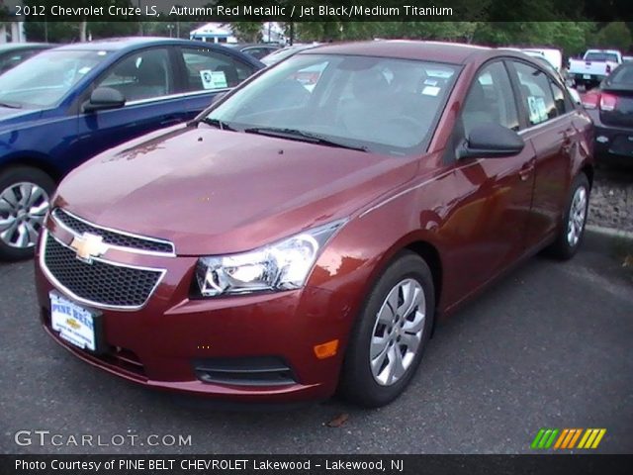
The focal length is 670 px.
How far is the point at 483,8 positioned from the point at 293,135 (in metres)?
21.1

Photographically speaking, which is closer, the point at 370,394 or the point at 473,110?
the point at 370,394

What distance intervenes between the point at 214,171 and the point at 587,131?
339 centimetres

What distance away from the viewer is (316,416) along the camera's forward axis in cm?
311

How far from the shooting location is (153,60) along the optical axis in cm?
597

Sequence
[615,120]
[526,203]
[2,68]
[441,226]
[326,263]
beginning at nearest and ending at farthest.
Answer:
[326,263], [441,226], [526,203], [615,120], [2,68]

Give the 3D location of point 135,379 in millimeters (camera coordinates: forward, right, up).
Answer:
(2789, -750, -587)

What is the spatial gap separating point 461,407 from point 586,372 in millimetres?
860

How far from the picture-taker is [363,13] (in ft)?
55.9

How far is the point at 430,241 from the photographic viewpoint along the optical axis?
3.23m

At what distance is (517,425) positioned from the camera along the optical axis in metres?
3.12

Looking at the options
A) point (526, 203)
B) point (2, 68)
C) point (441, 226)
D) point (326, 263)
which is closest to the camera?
point (326, 263)

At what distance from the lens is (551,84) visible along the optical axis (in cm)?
498

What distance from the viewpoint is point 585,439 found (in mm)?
3049

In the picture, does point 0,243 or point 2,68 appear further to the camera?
point 2,68

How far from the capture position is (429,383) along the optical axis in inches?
136

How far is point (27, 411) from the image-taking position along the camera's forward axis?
3.06 meters

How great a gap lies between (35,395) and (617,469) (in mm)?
2644

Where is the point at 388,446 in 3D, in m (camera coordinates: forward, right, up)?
(2.92, 0.31, -0.91)

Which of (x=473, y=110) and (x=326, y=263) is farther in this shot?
(x=473, y=110)

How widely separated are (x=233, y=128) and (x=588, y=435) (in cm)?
244

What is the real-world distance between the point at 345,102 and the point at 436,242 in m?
1.06

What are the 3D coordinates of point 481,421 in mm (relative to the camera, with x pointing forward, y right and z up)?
(3133, 764, -852)
